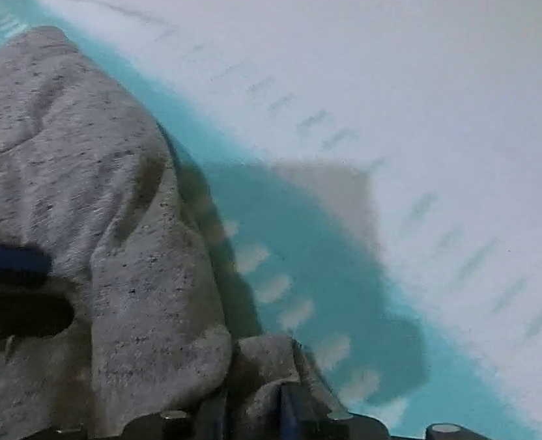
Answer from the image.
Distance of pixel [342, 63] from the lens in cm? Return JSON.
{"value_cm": 28.6}
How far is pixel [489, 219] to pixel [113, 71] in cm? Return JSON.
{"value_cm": 24.0}
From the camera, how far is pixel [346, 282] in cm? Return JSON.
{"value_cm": 19.9}
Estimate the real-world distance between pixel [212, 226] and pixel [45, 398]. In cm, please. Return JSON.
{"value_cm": 10.7}
